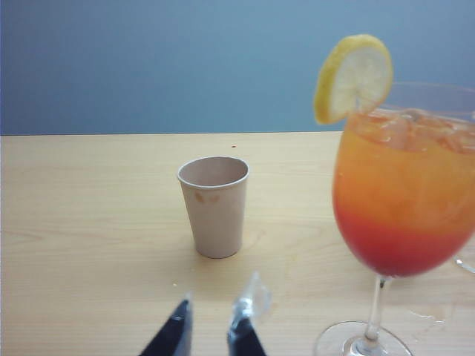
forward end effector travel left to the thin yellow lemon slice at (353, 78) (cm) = 10.8
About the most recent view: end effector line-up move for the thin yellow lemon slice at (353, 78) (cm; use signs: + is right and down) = (6.3, -4.1)
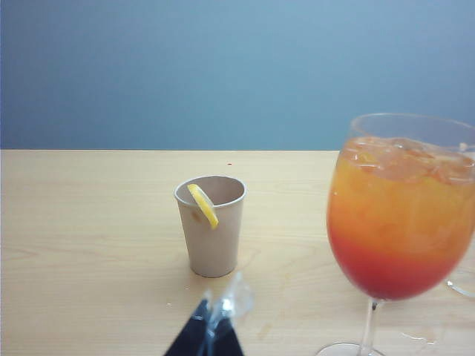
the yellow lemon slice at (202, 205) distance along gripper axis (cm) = 18.7
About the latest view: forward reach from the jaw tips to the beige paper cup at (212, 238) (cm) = 20.2
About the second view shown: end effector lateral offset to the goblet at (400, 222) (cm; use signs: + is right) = 8.3
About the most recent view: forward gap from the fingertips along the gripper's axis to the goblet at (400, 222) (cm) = 6.6
